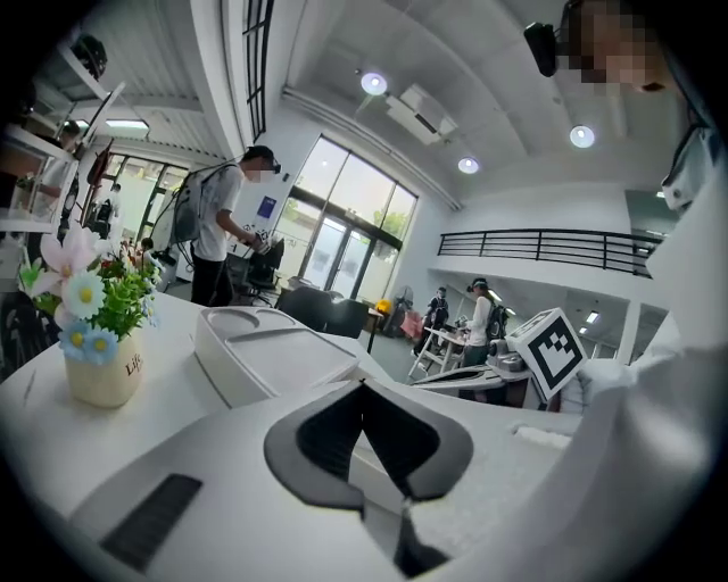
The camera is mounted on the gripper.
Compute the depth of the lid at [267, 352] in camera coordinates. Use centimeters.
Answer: 22.8
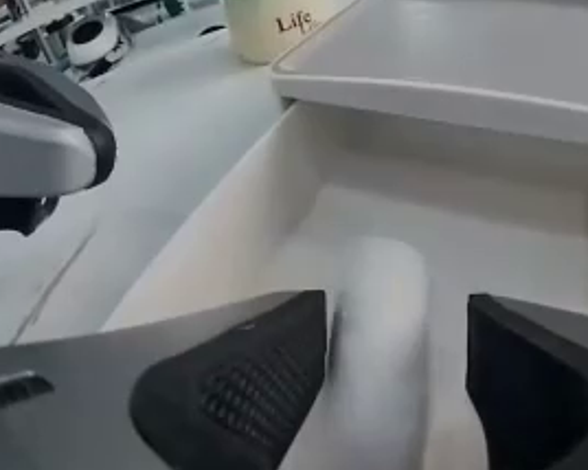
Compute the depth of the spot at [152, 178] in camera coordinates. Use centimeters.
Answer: 25.8
